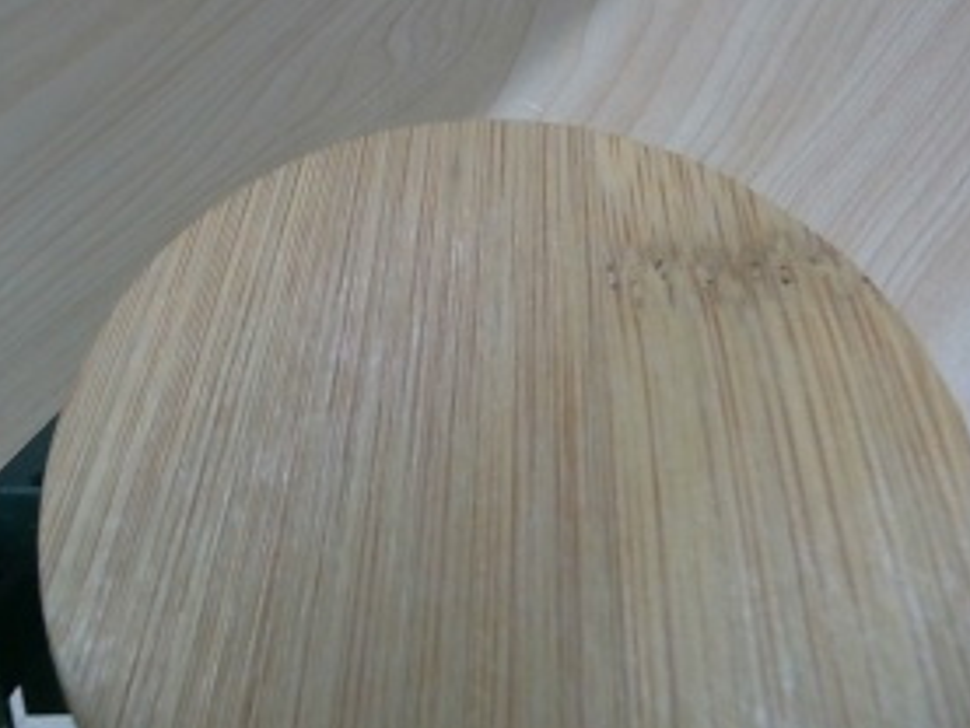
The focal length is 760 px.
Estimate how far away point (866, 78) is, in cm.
25.6
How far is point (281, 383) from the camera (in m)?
0.073
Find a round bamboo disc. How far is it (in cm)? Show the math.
Pixel: (516, 453)
Edges: (54, 437), (968, 437)
Apparent span = 968 - 54 = 914 px
Actual span ~ 8.3 cm
Distance = focal length * actual span / apparent span = 760 * 8.3 / 914 = 6.9 cm
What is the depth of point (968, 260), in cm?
21.1
